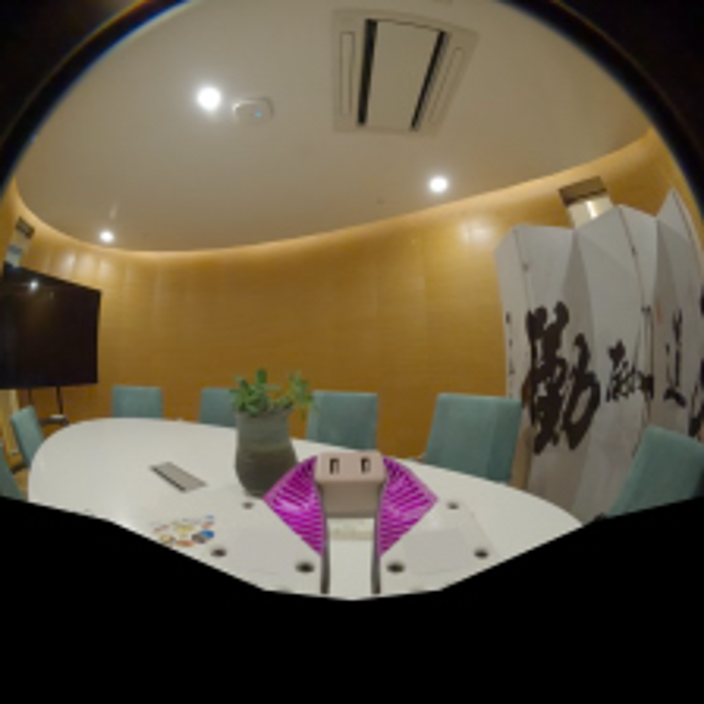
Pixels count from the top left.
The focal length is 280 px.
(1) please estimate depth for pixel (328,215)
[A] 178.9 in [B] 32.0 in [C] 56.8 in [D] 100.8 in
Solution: D
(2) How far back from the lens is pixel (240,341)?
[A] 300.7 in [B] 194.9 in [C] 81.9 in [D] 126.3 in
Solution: D
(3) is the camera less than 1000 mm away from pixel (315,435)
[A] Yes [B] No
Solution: B
